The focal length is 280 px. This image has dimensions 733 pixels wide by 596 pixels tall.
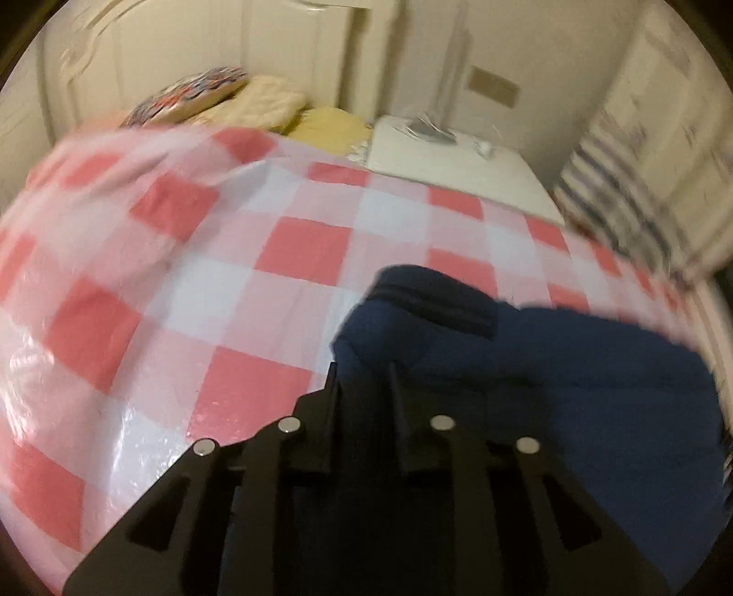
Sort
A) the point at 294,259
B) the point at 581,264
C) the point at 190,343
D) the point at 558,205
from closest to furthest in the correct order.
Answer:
the point at 190,343
the point at 294,259
the point at 581,264
the point at 558,205

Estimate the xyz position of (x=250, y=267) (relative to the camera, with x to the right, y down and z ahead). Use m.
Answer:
(-0.073, -0.022, 0.171)

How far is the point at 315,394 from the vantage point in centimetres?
9.5

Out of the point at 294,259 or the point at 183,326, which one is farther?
the point at 294,259

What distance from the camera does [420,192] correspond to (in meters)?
0.248

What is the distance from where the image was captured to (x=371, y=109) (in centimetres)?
72.7

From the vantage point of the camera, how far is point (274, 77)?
61.2 centimetres

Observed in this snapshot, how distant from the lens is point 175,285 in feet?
0.499

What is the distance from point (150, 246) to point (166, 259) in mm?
15

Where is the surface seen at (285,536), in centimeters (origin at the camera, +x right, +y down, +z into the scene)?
(-1.7, 5.0, 4.4)

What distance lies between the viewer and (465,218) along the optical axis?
23.6 cm

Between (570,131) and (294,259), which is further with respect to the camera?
(570,131)

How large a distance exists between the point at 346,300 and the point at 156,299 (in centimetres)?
12.1

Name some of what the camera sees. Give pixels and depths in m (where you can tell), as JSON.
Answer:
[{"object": "white bedside table", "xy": [458, 155], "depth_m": 0.660}, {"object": "navy blue padded jacket", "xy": [572, 390]}, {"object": "pink-and-white checked plastic sheet", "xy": [228, 274], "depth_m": 0.165}, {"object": "striped cloth", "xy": [609, 193]}]

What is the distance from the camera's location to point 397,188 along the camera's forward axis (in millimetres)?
245

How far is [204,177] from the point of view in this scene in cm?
18.7

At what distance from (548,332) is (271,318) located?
0.171 metres

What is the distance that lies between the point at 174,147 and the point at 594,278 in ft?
1.410
